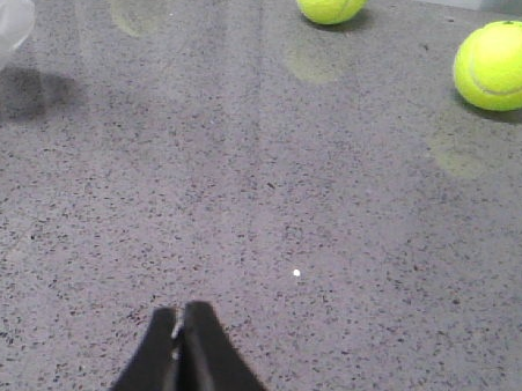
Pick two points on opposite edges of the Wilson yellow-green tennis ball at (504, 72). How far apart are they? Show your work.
Real size ≈ 6.4 cm
Endpoints: (504, 21), (504, 110)
Size in pixels = 110 - 21 = 89 px
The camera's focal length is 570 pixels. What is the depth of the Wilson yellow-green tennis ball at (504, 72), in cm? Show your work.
Distance = focal length × real size / size in pixels = 570 × 6.4 / 89 = 41.0 cm
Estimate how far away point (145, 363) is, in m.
0.089
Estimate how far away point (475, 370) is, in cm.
26.9
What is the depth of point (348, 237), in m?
0.332
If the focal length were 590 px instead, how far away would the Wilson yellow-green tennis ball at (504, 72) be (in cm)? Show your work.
Distance = focal length × real size / size in pixels = 590 × 6.4 / 89 = 42.4 cm
